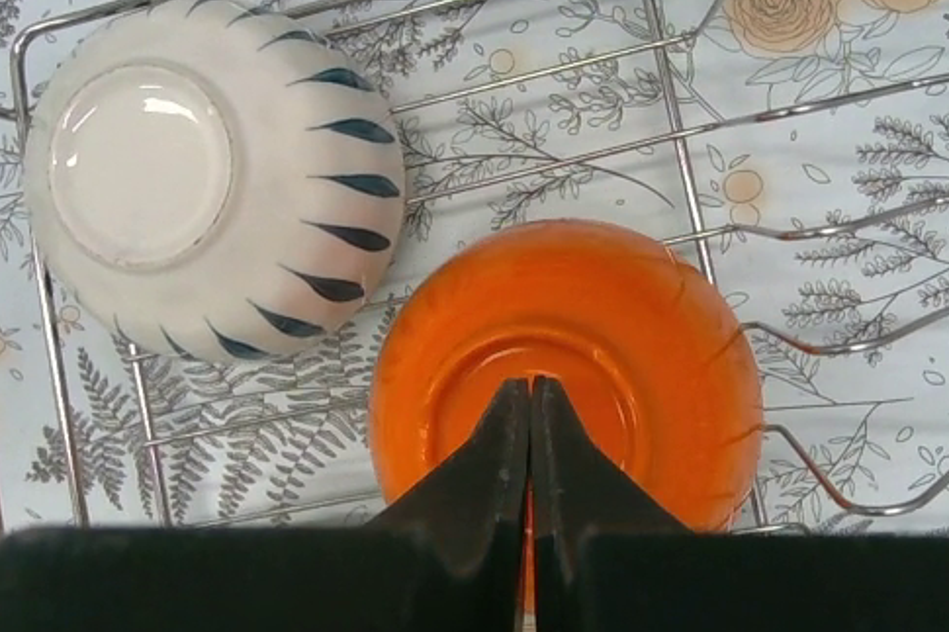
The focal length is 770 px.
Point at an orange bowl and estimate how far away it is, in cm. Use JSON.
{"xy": [587, 306], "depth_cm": 17.8}
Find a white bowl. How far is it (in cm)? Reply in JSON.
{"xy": [214, 159], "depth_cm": 19.5}
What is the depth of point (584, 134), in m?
0.264
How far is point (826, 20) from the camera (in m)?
0.254
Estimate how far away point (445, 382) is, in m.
0.178
